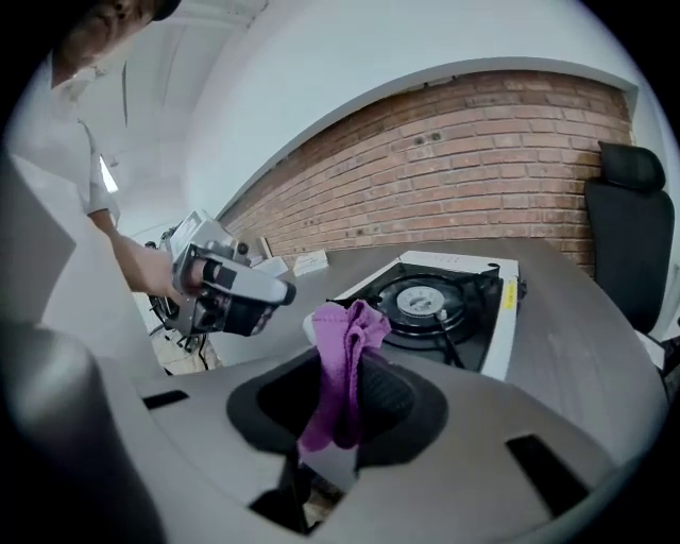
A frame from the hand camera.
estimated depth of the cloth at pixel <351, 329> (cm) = 10
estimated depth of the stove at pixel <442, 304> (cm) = 19
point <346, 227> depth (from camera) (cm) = 92
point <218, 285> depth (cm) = 14
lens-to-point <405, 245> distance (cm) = 72
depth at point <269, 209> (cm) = 127
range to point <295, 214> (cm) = 111
